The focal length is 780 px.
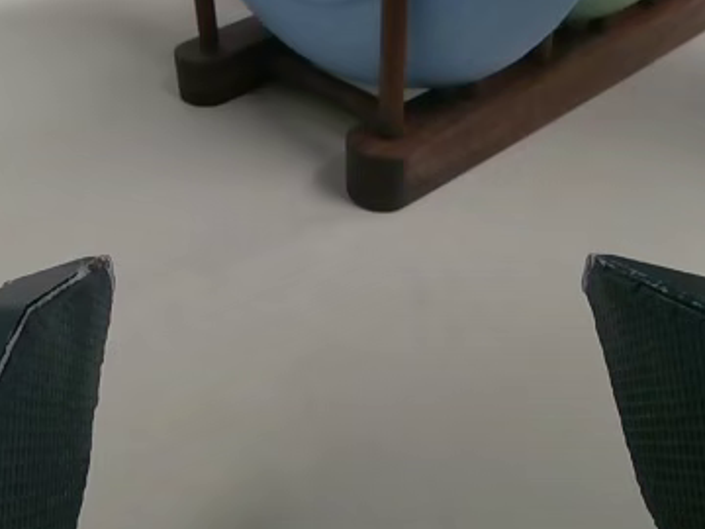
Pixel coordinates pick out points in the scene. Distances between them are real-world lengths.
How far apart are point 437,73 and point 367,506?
137 millimetres

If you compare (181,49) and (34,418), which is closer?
(34,418)

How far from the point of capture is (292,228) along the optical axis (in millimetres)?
229

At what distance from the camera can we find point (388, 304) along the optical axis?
0.202 m

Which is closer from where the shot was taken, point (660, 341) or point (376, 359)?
point (660, 341)

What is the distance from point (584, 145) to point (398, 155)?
0.074m

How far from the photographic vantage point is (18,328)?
7.1 cm

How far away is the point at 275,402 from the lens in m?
0.173

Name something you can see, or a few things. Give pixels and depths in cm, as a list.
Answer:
- rack (533, 98): 26.5 cm

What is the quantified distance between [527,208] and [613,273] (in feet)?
0.461

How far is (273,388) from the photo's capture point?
17.7 cm

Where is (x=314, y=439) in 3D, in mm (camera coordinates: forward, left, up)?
(164, 8, -36)

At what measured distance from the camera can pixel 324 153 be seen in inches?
10.29

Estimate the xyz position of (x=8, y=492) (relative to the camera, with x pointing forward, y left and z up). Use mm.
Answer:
(66, 30, -20)

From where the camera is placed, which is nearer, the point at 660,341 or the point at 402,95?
the point at 660,341

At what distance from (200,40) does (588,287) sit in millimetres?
217

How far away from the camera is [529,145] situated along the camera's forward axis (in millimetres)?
265

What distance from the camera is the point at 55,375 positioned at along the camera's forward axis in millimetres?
79
